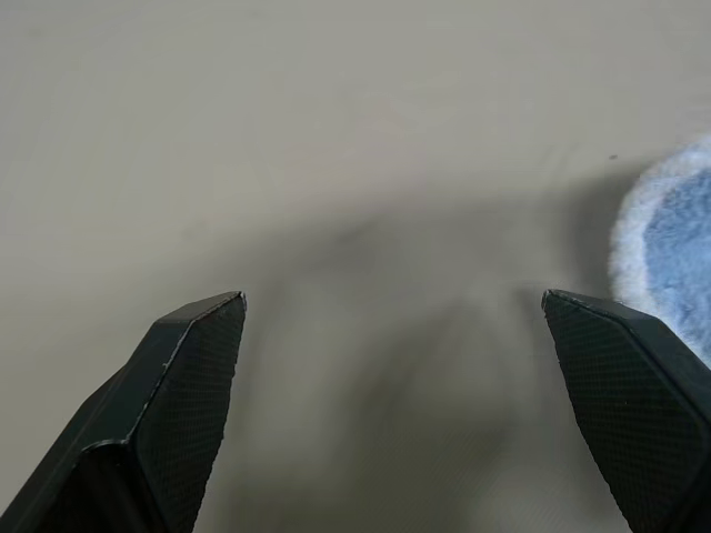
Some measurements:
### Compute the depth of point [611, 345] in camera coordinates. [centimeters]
7.5 cm

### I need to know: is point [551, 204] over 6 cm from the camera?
yes

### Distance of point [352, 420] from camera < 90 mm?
no

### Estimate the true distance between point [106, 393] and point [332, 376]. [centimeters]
6.1 cm

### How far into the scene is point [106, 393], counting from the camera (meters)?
0.063 m

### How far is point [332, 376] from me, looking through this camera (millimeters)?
115 mm

